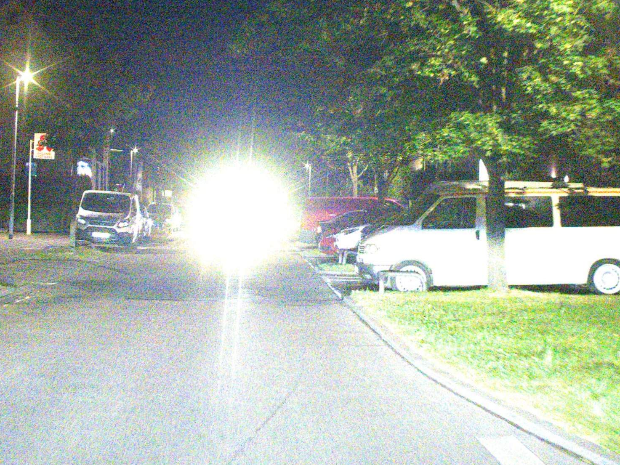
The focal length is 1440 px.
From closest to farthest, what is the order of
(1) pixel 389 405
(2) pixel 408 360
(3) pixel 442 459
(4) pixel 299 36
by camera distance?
(3) pixel 442 459
(1) pixel 389 405
(2) pixel 408 360
(4) pixel 299 36

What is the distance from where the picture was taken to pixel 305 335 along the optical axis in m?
17.2

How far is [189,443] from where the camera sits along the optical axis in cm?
924

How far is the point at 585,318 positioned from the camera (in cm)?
1825

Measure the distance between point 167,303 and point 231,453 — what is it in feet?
45.8

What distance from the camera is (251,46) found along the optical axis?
23502 millimetres

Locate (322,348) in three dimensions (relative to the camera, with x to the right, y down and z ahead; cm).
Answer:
(14, 124, 1555)

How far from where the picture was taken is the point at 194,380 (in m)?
12.5

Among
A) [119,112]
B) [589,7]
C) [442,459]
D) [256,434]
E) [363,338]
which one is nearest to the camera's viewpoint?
[442,459]

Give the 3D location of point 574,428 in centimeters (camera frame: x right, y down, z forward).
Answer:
(174, 128, 954)

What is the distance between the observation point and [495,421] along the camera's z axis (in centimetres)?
1031

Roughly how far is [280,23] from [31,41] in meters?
57.8

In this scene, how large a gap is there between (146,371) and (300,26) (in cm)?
1145

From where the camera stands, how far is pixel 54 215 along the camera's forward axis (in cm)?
7274

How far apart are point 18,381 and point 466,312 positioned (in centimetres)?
888

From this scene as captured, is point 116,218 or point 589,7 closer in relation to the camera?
point 589,7

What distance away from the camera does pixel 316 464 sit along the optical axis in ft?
28.4

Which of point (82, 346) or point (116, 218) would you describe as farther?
point (116, 218)

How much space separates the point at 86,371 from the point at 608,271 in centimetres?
1326

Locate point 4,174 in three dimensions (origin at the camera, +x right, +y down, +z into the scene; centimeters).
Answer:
(-1520, -286, 7141)

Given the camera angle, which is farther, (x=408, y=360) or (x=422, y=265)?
(x=422, y=265)

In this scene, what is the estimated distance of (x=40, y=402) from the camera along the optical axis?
11117 mm

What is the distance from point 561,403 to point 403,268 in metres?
13.7
